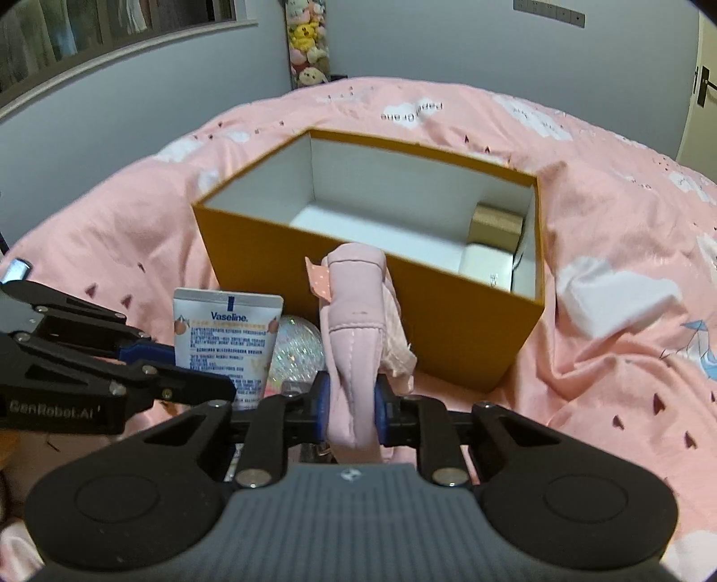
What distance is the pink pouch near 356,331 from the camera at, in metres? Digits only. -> 0.143
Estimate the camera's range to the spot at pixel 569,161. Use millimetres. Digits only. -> 356
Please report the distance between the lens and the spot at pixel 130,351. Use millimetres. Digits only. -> 148
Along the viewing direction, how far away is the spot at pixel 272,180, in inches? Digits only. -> 14.8
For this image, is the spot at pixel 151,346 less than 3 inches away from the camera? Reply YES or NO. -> NO.
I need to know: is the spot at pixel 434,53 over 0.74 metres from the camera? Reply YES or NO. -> YES.
